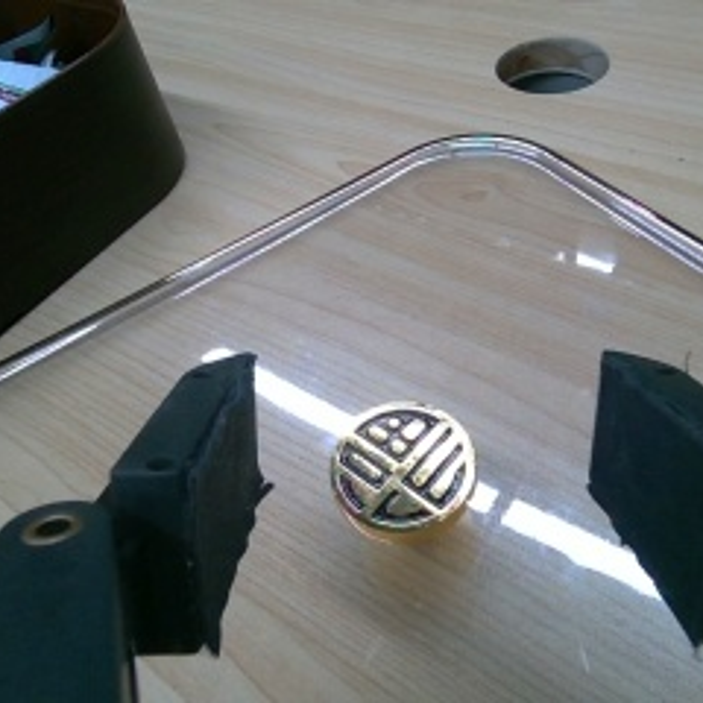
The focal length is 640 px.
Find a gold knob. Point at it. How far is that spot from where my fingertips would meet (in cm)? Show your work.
Where the fingertips would meet: pixel (421, 388), depth ≈ 11.2 cm
Gold knob: pixel (405, 473), depth ≈ 14.0 cm
Ahead = object depth - fingertip depth = 14.0 - 11.2 = 2.8 cm
Right of the fingertips ≈ -0.1 cm
Down from the fingertips ≈ 2.0 cm
Total distance = sqrt(ahead^2 + right^2 + down^2) = sqrt(2.8^2 + (-0.1)^2 + 2.0^2) = 3.4 cm
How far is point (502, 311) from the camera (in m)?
0.20
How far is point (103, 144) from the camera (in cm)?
23.4
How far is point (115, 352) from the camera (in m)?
0.22
